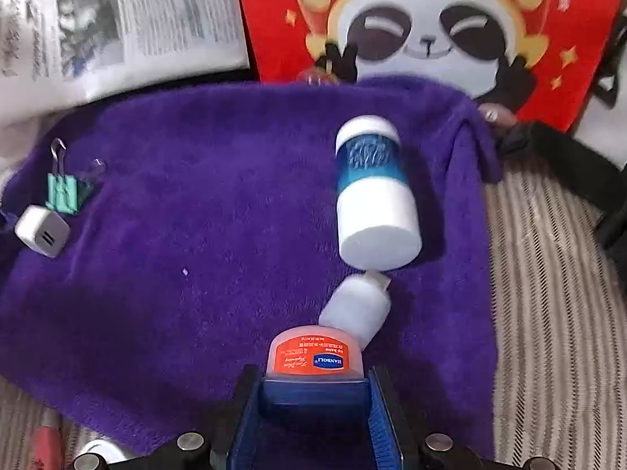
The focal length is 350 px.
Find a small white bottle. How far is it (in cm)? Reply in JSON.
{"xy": [356, 311], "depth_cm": 13.1}
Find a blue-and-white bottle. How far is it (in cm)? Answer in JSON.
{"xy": [376, 202], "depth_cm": 13.9}
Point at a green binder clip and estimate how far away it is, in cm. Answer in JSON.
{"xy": [67, 193], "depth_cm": 19.9}
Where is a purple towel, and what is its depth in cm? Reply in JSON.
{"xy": [206, 241], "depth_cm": 18.1}
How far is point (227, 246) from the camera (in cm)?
17.8
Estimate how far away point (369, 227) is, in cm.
13.5
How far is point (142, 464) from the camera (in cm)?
7.0
